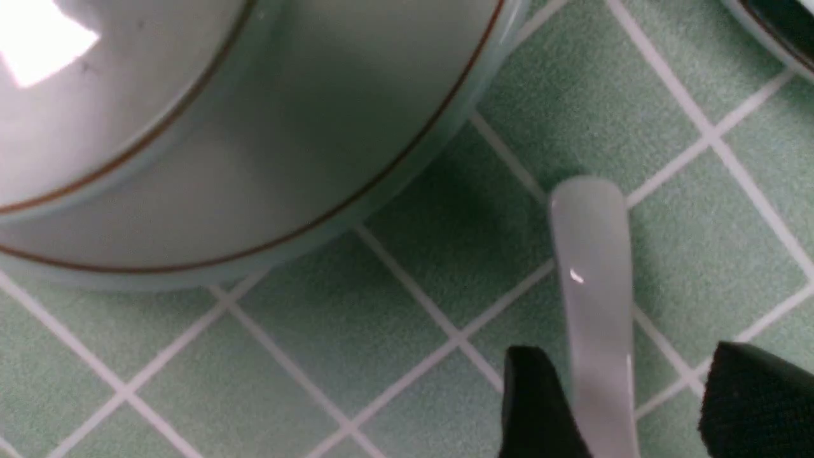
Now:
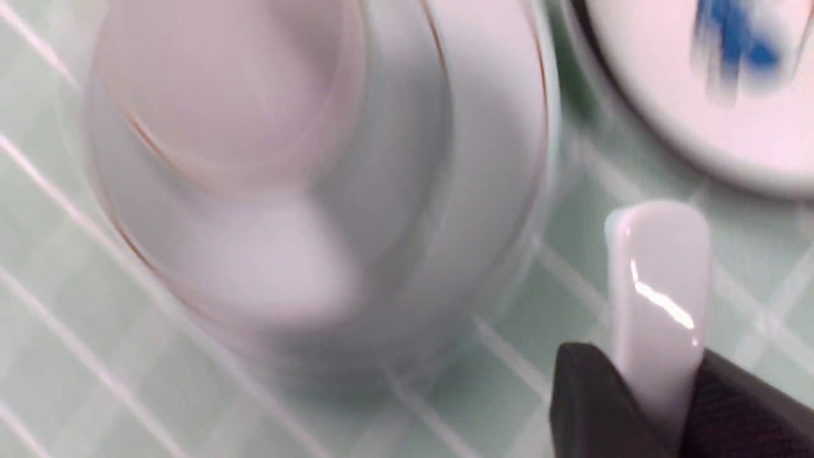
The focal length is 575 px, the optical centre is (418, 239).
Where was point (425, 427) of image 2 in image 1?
[265, 381]
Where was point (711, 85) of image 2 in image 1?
out of view
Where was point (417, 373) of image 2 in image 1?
[258, 308]
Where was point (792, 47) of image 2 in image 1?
out of view
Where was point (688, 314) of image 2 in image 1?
moved
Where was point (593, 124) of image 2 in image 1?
out of view
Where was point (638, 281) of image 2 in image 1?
moved
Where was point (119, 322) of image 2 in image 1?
out of view
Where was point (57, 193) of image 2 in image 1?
out of view
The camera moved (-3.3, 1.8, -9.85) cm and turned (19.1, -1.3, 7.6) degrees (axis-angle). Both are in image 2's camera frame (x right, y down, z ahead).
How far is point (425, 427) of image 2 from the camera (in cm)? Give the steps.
Match in image 1: (265, 381)
Lens distortion: small
Corrected for the turn = (265, 381) rotated by (-19.1, 1.3, -7.6) degrees = (293, 633)
Disparity in y = 633 - 427 = 206 px
Pixels from centre = 633 - 239 = 394 px
Depth = (focal length * move down - pixels from centre * move ahead) / disparity = (575 * 1.8 - 394 * (-9.85)) / 206 = (1035 - (-3880.9)) / 206 = 4915.9 / 206 = 23.9 cm
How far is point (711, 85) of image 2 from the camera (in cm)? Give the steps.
Match in image 1: out of view, so can't triangulate
Estimated depth ≈ 22.9 cm
